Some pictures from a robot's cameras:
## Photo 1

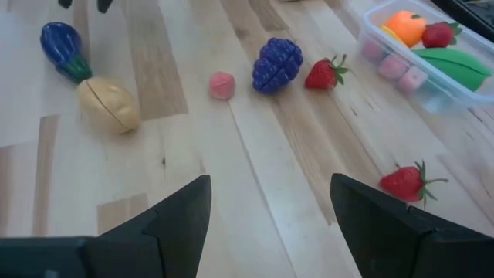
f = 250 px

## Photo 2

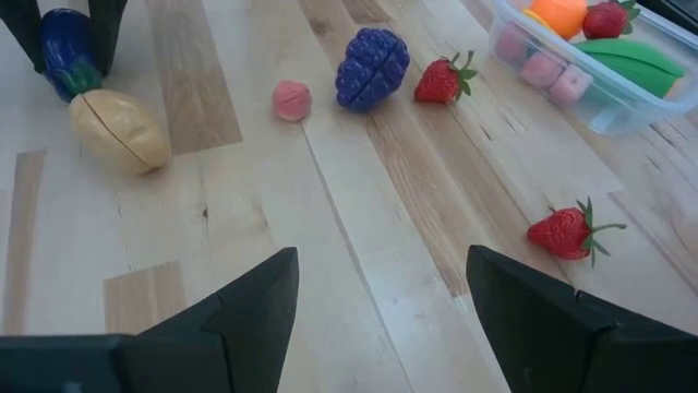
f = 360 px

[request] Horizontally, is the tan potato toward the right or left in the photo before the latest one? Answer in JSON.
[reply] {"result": "left"}
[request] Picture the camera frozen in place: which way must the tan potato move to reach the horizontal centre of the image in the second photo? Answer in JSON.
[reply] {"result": "right"}
